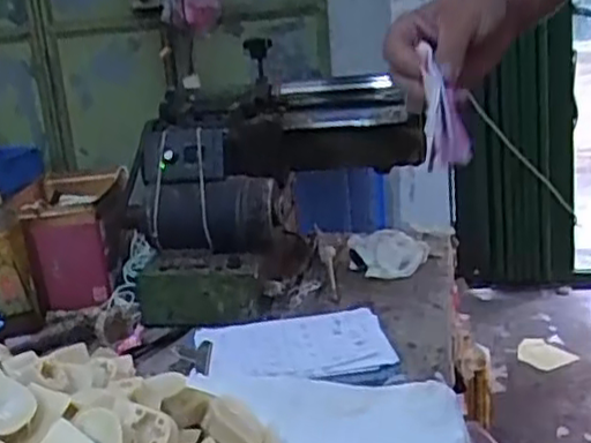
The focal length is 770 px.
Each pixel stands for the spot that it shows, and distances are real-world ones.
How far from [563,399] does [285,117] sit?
4.461 ft

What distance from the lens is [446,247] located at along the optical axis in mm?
1097

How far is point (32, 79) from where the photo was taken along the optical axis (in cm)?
244.9

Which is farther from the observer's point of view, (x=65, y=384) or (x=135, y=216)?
(x=135, y=216)

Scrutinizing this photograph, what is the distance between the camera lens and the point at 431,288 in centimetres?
96.8

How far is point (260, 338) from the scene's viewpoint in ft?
2.804

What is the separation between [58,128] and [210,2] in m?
1.013

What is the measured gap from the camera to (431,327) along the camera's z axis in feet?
2.857

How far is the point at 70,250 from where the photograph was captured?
94.9 cm

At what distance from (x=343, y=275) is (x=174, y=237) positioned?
237 mm

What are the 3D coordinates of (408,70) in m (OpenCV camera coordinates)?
(0.088, -0.118, 0.608)

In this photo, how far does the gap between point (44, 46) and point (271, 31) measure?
98.4cm

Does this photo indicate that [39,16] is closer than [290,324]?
No

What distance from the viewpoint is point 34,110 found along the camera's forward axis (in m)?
2.551

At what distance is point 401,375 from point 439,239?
0.386 meters

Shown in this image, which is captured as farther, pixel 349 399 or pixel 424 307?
pixel 424 307

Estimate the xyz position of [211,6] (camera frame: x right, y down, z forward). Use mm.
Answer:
(-221, -568, 2030)

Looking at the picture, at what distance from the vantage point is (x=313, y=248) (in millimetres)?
1080

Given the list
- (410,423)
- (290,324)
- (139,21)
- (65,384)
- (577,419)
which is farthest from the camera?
(139,21)

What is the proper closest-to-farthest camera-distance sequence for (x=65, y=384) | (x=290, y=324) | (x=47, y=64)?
(x=65, y=384)
(x=290, y=324)
(x=47, y=64)

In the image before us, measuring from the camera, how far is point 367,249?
103.0 cm

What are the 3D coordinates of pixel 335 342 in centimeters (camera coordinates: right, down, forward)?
(4.2, 12.9, 82.6)

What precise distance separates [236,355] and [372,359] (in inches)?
5.73
